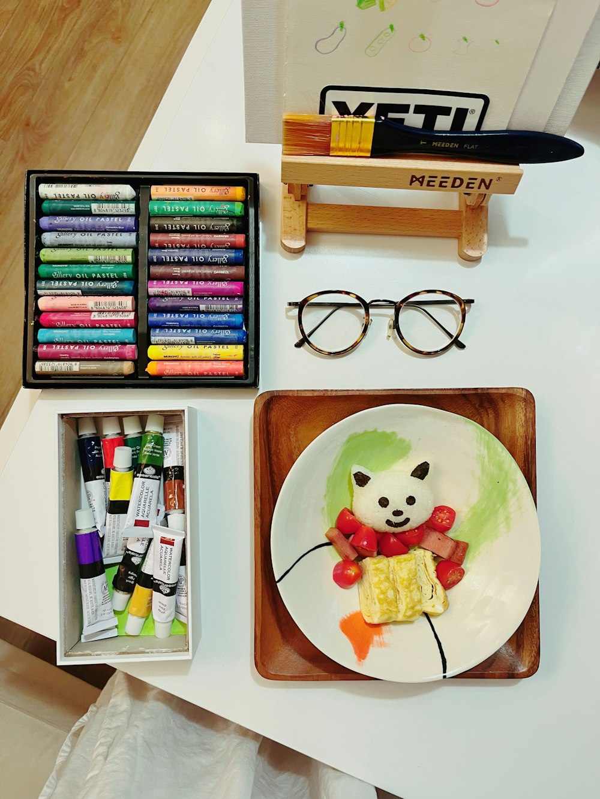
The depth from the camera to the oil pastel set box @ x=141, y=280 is 58.2 cm.
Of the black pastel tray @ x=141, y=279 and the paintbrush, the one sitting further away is the black pastel tray.
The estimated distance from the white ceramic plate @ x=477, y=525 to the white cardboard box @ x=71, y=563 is 30.6 cm.
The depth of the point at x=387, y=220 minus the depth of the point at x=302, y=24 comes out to 15.1 cm.
